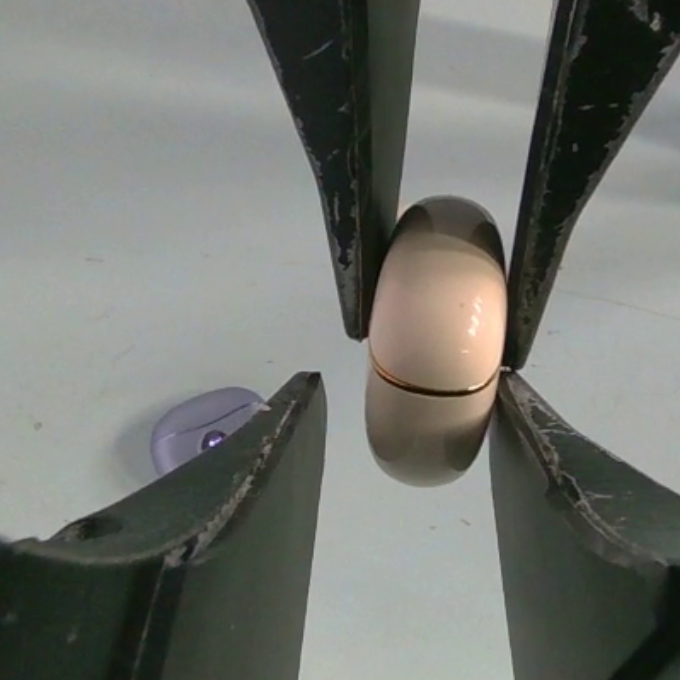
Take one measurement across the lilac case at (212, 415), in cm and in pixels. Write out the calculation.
Real span ≈ 5.7 cm
Endpoints: (152, 451), (252, 392)
Span in pixels = √((252 − 152)² + (451 − 392)²) = 116 px
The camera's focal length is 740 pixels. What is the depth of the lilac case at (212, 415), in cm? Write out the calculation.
Distance = focal length × real span ÷ span in pixels = 740 × 5.7 ÷ 116 = 36.4 cm
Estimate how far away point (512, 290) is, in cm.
13.1
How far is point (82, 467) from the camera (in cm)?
38.4
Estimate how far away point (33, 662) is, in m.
0.04
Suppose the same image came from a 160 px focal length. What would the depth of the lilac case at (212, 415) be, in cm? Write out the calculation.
Distance = focal length × real span ÷ span in pixels = 160 × 5.7 ÷ 116 = 7.9 cm
